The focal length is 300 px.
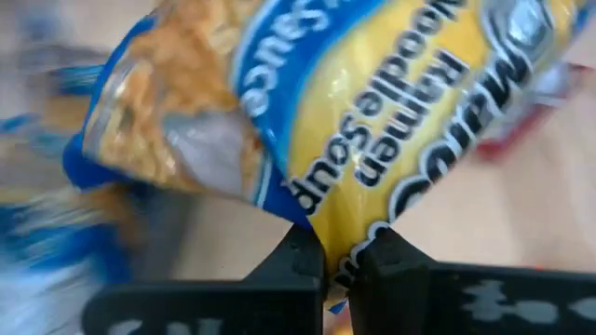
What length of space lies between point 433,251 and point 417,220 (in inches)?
1.05

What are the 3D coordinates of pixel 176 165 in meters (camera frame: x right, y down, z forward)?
(-0.039, -0.001, 0.098)

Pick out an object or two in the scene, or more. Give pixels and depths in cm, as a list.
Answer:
- blue-yellow packet (373, 121): 7.8 cm

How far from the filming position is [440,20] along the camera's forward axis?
7.9cm

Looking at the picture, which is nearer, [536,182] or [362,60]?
[362,60]

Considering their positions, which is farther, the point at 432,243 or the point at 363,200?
the point at 432,243

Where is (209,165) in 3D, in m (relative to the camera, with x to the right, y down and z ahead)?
(-0.027, -0.001, 0.094)

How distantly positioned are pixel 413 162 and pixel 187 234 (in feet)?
0.681

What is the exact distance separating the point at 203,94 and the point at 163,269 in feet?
0.556

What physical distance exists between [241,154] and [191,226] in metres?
0.175

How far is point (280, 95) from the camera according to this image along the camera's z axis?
0.270 feet

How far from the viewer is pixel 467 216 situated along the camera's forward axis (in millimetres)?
241

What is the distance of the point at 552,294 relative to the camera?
1.35 inches

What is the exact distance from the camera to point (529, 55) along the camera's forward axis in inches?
3.12

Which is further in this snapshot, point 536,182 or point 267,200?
point 536,182

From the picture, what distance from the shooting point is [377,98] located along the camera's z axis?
0.078 metres

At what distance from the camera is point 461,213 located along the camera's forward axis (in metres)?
0.241

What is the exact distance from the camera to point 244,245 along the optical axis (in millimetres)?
244
